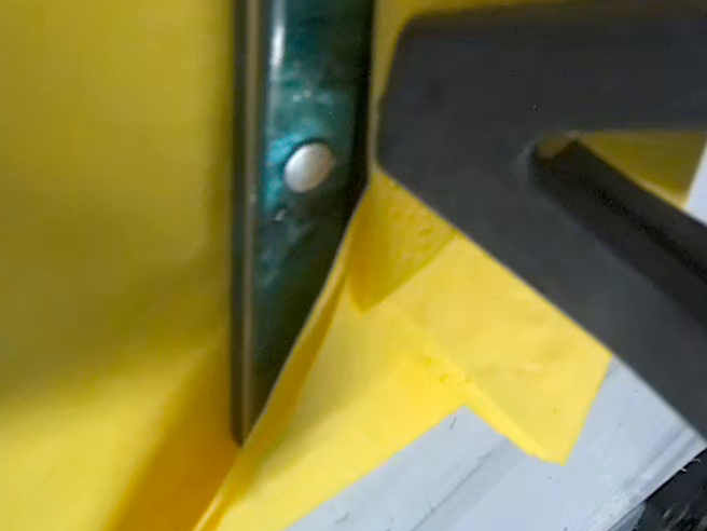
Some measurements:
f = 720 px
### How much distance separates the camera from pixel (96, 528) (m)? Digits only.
0.116

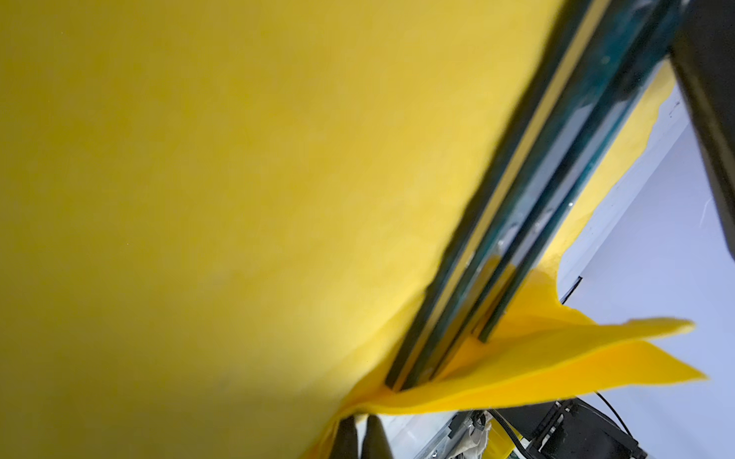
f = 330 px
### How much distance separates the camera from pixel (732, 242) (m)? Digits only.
0.093

